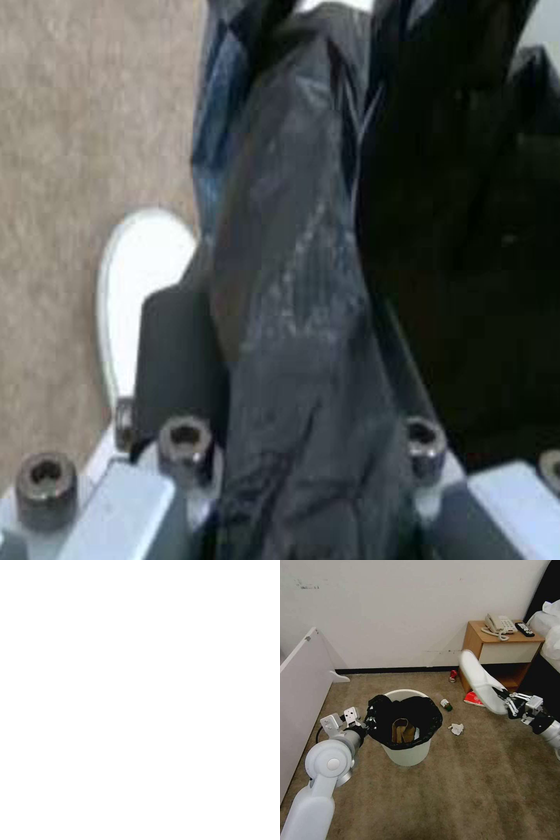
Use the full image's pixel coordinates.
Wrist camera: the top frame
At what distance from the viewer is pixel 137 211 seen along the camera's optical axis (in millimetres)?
621

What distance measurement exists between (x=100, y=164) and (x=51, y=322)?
130 mm

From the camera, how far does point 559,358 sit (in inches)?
8.54

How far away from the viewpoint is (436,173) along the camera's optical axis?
7.43 inches

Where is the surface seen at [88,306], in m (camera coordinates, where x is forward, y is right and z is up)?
(0.564, -0.159, -0.016)

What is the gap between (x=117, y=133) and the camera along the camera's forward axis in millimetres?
640

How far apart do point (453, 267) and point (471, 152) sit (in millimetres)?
31

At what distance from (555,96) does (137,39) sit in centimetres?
56.1

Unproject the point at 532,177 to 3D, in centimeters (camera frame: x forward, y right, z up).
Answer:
(20.6, 7.0, 2.1)

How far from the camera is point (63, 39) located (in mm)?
645

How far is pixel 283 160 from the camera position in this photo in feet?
0.348

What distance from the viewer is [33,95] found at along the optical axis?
1.986ft

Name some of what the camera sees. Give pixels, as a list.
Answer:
- black bag [309, 339]

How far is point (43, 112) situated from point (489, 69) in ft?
1.712

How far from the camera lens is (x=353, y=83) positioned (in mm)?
115
